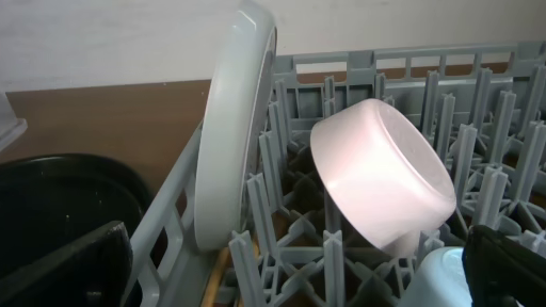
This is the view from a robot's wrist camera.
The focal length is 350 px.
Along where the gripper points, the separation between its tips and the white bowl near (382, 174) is 10.6 cm.
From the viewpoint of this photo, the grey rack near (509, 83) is 40.4 cm away.
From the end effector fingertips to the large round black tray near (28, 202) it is 42.6 cm.
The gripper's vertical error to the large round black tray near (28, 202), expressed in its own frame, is 18.2 cm down.
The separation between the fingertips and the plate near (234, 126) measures 11.4 cm.
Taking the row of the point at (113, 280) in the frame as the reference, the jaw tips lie above it.
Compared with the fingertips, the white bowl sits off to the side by 5.5 cm to the right.
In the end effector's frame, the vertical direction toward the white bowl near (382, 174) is down.
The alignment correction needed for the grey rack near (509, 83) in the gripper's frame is 25.3 cm to the right and 6.4 cm down.
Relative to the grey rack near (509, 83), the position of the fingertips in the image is lower.
